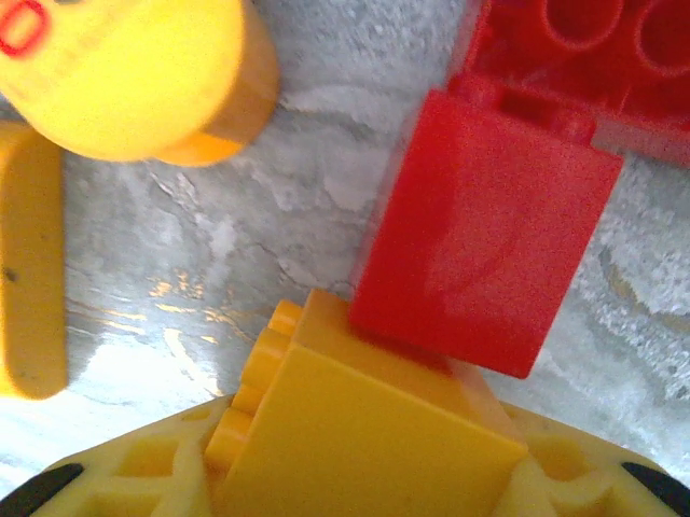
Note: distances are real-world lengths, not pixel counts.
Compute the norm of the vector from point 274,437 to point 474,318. 1.4in.
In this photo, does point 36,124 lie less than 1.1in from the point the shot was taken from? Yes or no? No.
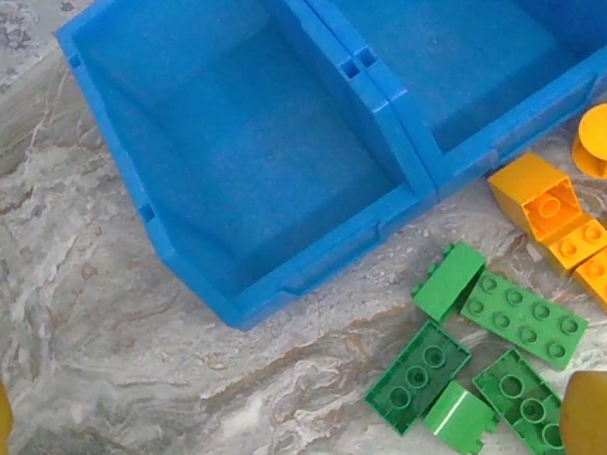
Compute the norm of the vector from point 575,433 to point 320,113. 14.1in.
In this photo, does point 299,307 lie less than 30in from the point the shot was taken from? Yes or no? Yes.
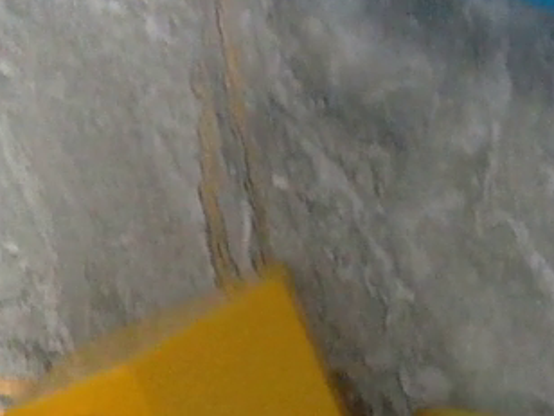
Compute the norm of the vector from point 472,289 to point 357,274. 0.6in.
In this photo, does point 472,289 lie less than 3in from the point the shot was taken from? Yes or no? No.
